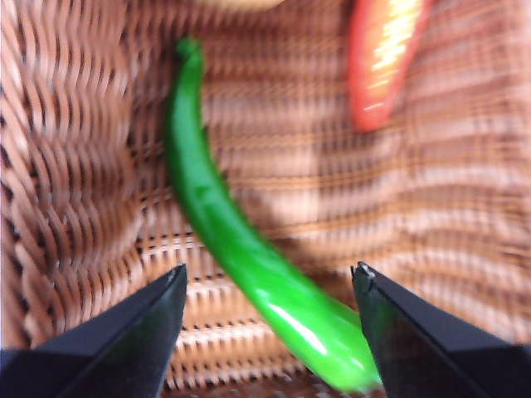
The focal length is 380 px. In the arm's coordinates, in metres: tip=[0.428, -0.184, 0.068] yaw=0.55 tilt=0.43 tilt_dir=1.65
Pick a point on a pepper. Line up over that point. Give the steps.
Pepper: pixel (240, 249)
Spot straight below the gripper: (262, 267)
Error right in the image ~ -0.009 m
Error up in the image ~ 0.007 m
Image right, in the arm's axes = (cos(yaw), sin(yaw)) = (cos(0.55), sin(0.55)) = (0.853, 0.523)
Image up, in the arm's axes = (-sin(yaw), cos(yaw)) = (-0.523, 0.853)
Move = error right * image right + error up * image up = -0.009 * (0.853, 0.523) + 0.007 * (-0.523, 0.853) = (-0.011, 0.001) m
Target = tip + move = (0.428, -0.184) + (-0.011, 0.001) = (0.417, -0.183) m
Distance to move = sqrt((-0.011)**2 + 0.001**2) = 0.011 m
Lined up to begin with (within 0.02 m)? 0.011 < 0.02, so yes
